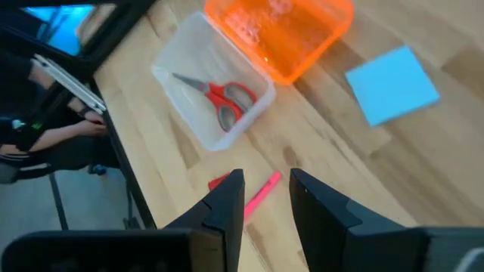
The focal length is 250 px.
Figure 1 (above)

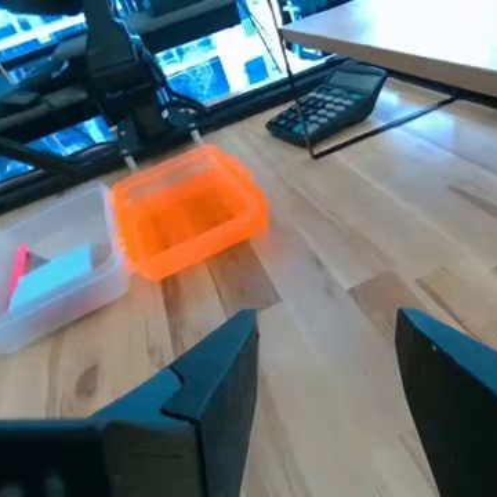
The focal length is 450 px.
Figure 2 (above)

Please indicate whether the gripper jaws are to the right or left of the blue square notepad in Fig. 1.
left
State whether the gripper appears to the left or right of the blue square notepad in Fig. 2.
right
